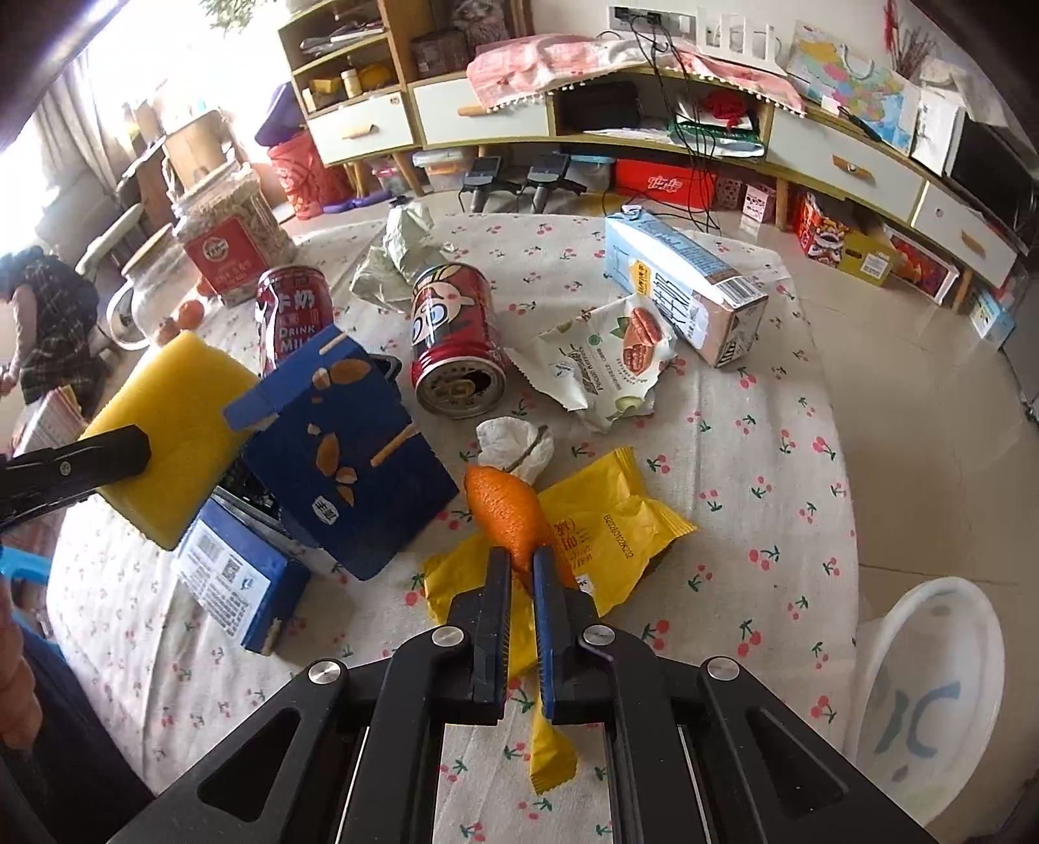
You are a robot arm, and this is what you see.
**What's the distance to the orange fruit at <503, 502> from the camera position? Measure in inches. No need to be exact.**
6

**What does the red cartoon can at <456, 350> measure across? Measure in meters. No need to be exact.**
0.05

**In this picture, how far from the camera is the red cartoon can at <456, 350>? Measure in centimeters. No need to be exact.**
19

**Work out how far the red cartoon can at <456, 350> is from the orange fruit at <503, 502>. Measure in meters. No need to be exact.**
0.09

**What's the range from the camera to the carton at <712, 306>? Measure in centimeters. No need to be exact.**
19

